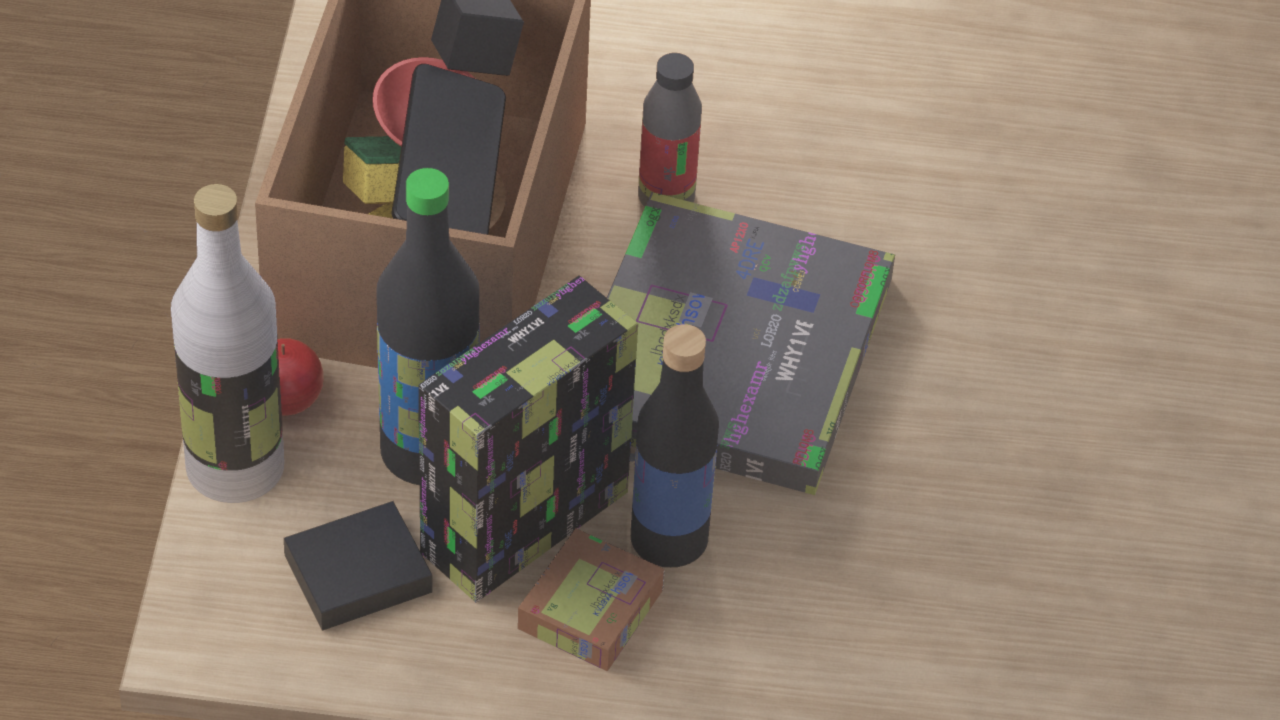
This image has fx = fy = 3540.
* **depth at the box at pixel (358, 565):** 8.7 feet
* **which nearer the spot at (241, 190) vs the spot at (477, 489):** The spot at (477, 489)
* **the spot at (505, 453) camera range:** 8.4 feet
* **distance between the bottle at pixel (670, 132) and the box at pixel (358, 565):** 1.5 feet
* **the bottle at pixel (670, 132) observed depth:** 9.3 feet
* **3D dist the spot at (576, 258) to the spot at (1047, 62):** 1.5 feet
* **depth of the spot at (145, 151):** 12.8 feet
